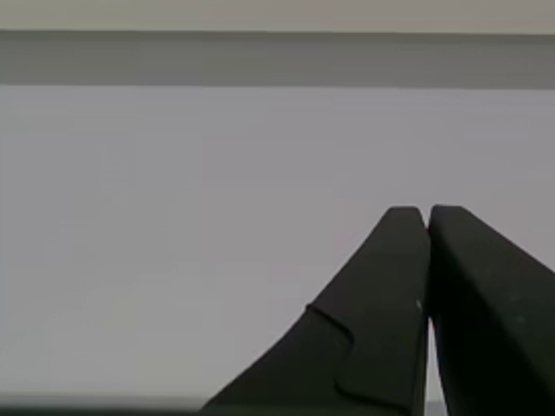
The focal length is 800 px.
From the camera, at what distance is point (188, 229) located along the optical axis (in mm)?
557

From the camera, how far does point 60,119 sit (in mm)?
533

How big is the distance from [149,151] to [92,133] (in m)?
0.039

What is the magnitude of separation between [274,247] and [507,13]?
0.222 meters

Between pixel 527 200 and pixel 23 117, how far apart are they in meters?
0.337

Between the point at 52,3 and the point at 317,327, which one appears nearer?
the point at 317,327

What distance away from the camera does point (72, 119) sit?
1.746 feet

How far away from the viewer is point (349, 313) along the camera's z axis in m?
0.074

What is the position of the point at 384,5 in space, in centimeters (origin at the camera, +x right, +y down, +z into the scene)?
(6.2, -11.8, 45.3)

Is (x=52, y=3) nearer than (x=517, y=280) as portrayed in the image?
No

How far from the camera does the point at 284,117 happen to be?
52.1 cm

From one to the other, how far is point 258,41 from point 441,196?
0.160m

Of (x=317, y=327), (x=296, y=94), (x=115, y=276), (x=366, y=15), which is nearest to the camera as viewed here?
(x=317, y=327)

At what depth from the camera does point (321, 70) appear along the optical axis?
507 millimetres

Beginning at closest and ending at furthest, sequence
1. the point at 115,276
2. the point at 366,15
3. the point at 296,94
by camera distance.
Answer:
1. the point at 366,15
2. the point at 296,94
3. the point at 115,276

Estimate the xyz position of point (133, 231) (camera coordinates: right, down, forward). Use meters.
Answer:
(-0.096, 0.014, 0.560)

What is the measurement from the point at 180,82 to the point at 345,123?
0.360 feet

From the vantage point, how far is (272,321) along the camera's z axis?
0.580 metres

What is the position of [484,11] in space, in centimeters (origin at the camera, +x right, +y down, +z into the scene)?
(12.1, -11.5, 45.2)

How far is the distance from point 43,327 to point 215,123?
196mm

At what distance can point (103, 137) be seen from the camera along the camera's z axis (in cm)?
53.5

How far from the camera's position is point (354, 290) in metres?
0.078

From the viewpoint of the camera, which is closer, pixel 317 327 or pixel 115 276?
pixel 317 327
